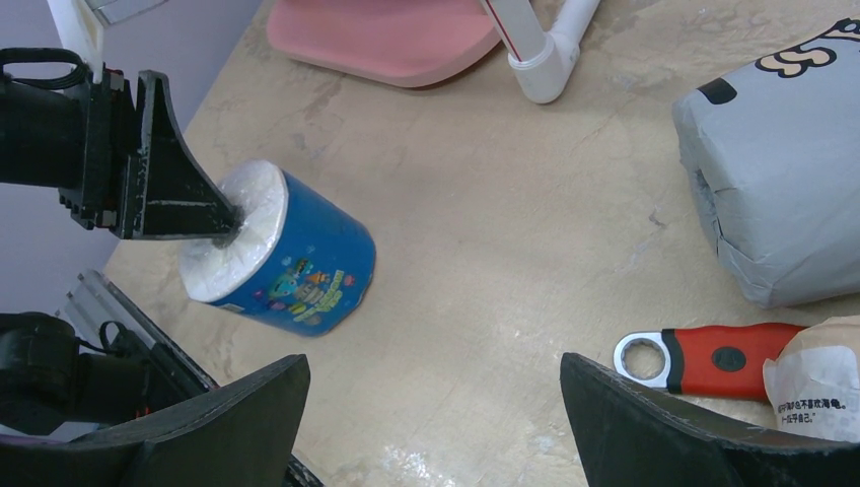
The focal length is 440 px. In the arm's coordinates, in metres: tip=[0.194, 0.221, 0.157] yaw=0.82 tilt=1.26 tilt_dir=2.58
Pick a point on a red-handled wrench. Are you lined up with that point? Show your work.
Red-handled wrench: at (715, 354)
Spot straight below the gripper: (558, 406)
Error right in the picture ≈ 0.086 m
Error up in the picture ≈ 0.016 m
Picture right, in the arm's axes = (cos(yaw), sin(yaw)) = (cos(0.82), sin(0.82)) = (0.682, 0.731)
Picture up, in the arm's axes = (-sin(yaw), cos(yaw)) = (-0.731, 0.682)
Move = error right × picture right + error up × picture up = 0.086 × (0.682, 0.731) + 0.016 × (-0.731, 0.682) = (0.047, 0.074) m
Goal = tip + move = (0.194, 0.221) + (0.047, 0.074) = (0.241, 0.295) m
Length of the move = √(0.047² + 0.074²) = 0.088 m
Lined up (within 0.02 m)? 0.088 ≥ 0.02, so no
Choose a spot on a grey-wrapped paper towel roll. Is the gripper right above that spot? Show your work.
Grey-wrapped paper towel roll: at (769, 121)
Spot straight below the gripper: (558, 406)
Error right in the picture ≈ 0.123 m
Error up in the picture ≈ 0.083 m
Picture right, in the arm's axes = (cos(yaw), sin(yaw)) = (cos(0.82), sin(0.82)) = (0.682, 0.731)
Picture up, in the arm's axes = (-sin(yaw), cos(yaw)) = (-0.731, 0.682)
Move = error right × picture right + error up × picture up = 0.123 × (0.682, 0.731) + 0.083 × (-0.731, 0.682) = (0.023, 0.147) m
Goal = tip + move = (0.194, 0.221) + (0.023, 0.147) = (0.217, 0.368) m
Length of the move = √(0.023² + 0.147²) = 0.149 m
Lined up (within 0.02 m)? 0.149 ≥ 0.02, so no
